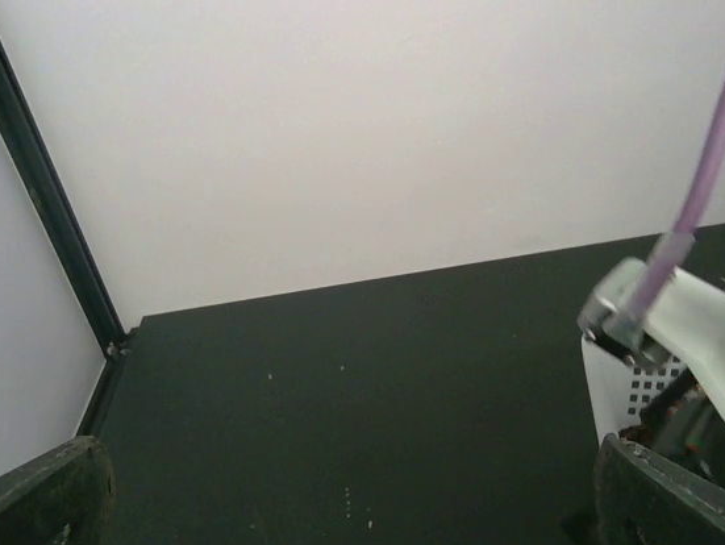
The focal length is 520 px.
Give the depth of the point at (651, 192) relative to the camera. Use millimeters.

about 768 mm

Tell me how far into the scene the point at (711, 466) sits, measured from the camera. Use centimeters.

about 20.0 cm

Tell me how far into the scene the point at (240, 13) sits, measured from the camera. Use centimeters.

about 57.3 cm

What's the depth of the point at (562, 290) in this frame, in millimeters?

about 698 mm

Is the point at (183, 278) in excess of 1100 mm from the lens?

no

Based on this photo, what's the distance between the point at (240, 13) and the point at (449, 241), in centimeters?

about 40.1 cm

